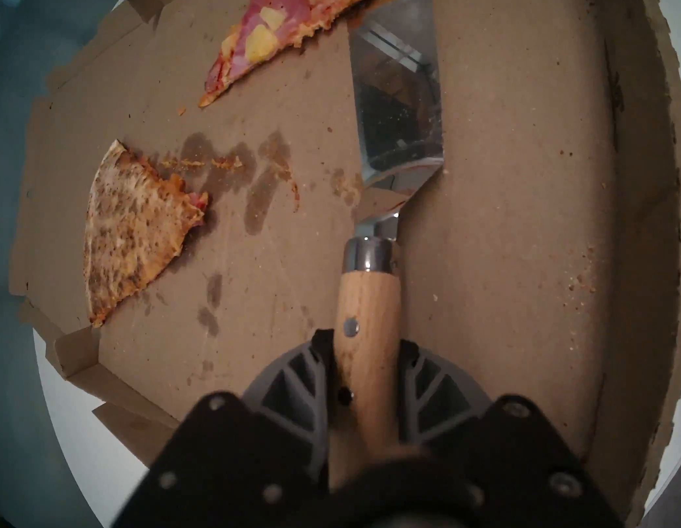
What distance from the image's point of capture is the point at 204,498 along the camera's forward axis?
0.05 metres

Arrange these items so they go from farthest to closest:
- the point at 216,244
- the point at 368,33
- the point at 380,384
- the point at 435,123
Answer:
the point at 216,244
the point at 368,33
the point at 435,123
the point at 380,384

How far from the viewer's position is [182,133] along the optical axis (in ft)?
0.82

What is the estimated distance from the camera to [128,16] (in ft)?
1.13

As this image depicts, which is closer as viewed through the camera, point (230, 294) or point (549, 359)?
point (549, 359)

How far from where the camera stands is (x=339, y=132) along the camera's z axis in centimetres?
16.8

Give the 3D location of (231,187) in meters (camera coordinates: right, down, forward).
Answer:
(-0.072, -0.050, 0.209)

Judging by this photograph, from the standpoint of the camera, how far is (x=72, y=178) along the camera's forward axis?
1.311 ft

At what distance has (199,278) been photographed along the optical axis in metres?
0.22

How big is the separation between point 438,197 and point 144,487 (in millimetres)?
137

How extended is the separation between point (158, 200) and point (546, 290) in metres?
0.26

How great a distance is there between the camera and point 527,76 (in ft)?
0.39

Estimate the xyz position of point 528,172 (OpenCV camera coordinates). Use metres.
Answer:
(0.075, -0.037, 0.117)

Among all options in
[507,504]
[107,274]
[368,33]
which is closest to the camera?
[507,504]

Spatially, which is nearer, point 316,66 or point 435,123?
point 435,123

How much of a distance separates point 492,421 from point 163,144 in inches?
12.04

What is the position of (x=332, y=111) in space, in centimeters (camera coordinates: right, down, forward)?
(-0.5, -8.4, 17.1)

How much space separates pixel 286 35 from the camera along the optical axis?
18.2 cm

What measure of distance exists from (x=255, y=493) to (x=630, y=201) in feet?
0.44

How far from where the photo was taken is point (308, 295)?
171 mm

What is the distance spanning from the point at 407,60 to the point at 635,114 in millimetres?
103

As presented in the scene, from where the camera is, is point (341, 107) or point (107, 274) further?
point (107, 274)

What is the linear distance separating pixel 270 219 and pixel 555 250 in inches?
5.80
